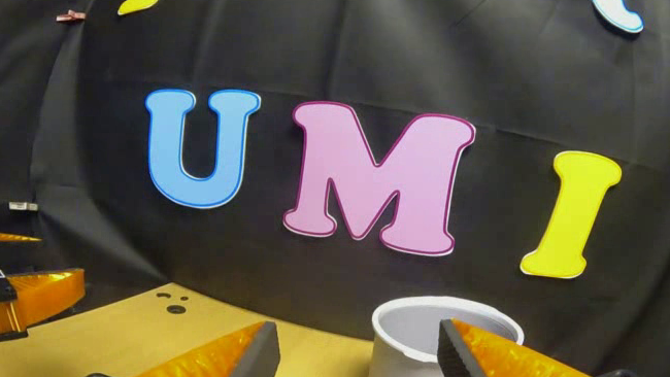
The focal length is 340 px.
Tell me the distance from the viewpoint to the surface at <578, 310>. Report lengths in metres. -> I'd estimate 0.516 m.
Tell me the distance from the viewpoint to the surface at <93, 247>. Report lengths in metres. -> I'd estimate 0.813 m.
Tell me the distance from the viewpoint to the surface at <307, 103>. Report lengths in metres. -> I'd estimate 0.625 m.
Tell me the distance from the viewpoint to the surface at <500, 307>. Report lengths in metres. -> I'd estimate 0.578 m.
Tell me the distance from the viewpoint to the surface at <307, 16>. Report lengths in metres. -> I'd estimate 0.596 m.
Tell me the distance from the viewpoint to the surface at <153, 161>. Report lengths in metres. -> I'd estimate 0.760 m.
